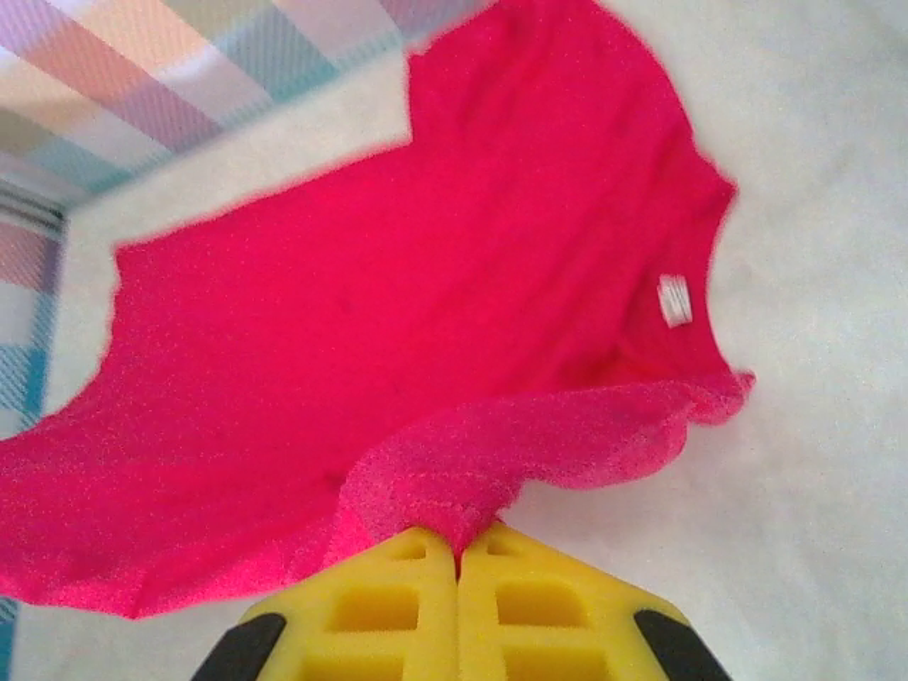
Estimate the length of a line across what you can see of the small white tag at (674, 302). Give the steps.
Physical size ≈ 3.6 cm
Edge pixels: (670, 275), (679, 326)
Apparent size = sqrt((679 - 670)^2 + (326 - 275)^2) = 52 px
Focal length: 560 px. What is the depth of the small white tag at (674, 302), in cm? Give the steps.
Distance = focal length * physical size / apparent size = 560 * 3.6 / 52 = 38.8 cm
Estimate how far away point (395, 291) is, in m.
0.479
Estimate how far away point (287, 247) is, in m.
0.547
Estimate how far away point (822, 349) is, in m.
0.336
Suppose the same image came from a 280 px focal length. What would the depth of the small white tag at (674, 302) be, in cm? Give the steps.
Distance = focal length * physical size / apparent size = 280 * 3.6 / 52 = 19.4 cm
